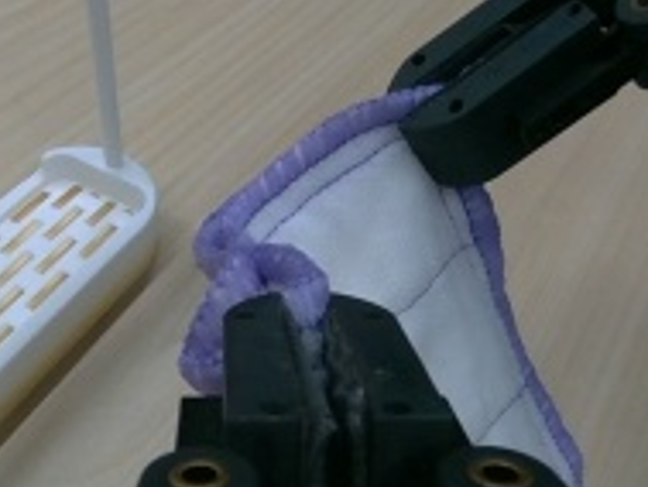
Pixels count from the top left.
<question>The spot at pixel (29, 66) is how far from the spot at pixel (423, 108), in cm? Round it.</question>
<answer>Just about 30 centimeters.</answer>
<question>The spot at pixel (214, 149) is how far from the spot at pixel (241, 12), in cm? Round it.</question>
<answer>Just about 13 centimeters.</answer>
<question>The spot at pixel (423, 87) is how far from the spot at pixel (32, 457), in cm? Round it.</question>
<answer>Just about 18 centimeters.</answer>
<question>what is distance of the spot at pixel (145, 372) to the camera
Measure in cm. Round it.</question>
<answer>27 centimeters, roughly.</answer>
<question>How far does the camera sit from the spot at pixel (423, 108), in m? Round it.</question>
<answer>Its depth is about 0.16 meters.</answer>
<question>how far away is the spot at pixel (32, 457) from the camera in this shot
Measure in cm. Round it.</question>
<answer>The camera is 24 centimeters from the spot at pixel (32, 457).</answer>
